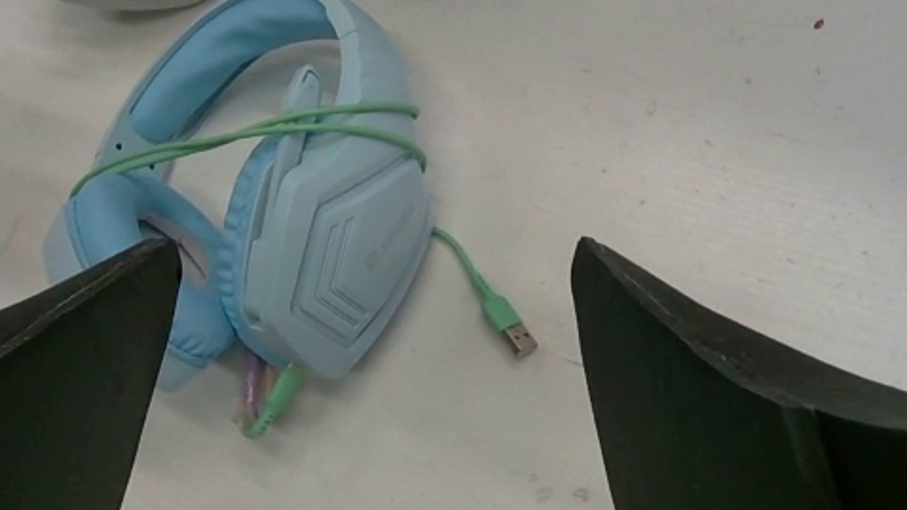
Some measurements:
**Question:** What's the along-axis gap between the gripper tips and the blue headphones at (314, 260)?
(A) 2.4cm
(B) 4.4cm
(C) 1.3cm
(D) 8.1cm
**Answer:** (D)

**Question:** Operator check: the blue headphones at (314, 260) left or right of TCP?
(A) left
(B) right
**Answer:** (A)

